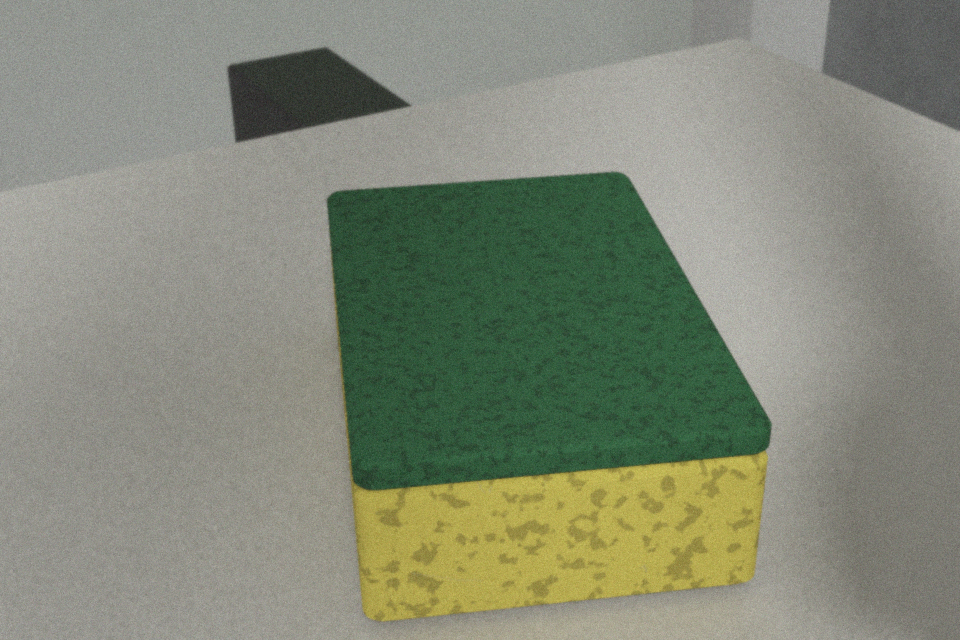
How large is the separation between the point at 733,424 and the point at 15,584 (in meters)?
0.139

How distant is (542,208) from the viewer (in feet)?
1.024

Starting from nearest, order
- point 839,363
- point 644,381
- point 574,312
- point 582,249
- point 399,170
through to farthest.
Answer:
point 644,381, point 574,312, point 582,249, point 839,363, point 399,170

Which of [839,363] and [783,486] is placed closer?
[783,486]

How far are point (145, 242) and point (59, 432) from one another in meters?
0.095

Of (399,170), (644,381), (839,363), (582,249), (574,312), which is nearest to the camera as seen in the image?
(644,381)

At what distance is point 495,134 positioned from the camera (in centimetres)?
44.9

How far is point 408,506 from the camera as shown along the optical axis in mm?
231

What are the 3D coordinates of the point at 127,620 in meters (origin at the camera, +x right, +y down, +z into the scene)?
(-0.065, 0.055, 0.247)

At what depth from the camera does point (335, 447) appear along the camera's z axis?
0.293 m

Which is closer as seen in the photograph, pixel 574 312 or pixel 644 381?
pixel 644 381

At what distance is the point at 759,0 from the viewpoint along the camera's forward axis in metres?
1.598

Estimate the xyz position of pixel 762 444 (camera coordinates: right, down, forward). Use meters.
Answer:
(0.050, 0.022, 0.235)

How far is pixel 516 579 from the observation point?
0.794 ft

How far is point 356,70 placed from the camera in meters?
1.520

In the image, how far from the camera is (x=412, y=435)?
233mm

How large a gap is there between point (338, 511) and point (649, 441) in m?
0.074

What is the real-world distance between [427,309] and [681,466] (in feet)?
0.212

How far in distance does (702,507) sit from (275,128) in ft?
4.142

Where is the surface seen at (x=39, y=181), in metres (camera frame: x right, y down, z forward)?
(-0.732, -0.230, 2.224)

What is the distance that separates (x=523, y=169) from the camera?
16.66 inches
